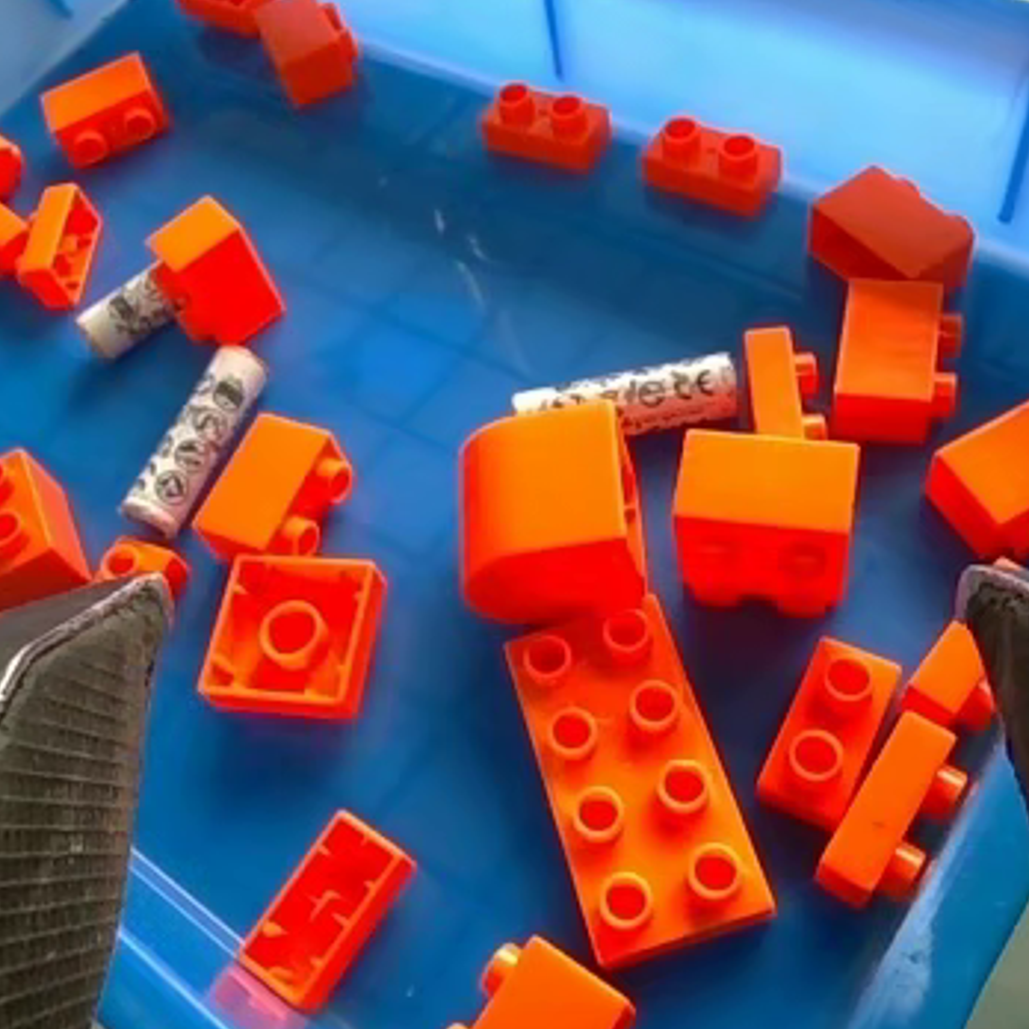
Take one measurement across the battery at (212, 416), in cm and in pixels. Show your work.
Real size ≈ 4.6 cm
Edge pixels: (144, 525), (253, 353)
Apparent size = √((253 − 144)² + (525 − 353)²) = 204 px
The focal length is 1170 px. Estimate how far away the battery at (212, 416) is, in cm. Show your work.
Distance = focal length × real size ÷ apparent size = 1170 × 4.6 ÷ 204 = 26.4 cm
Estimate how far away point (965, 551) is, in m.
0.212
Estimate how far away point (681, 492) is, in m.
0.200
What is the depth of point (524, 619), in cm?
21.3
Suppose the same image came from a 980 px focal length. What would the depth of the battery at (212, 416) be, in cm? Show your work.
Distance = focal length × real size ÷ apparent size = 980 × 4.6 ÷ 204 = 22.1 cm
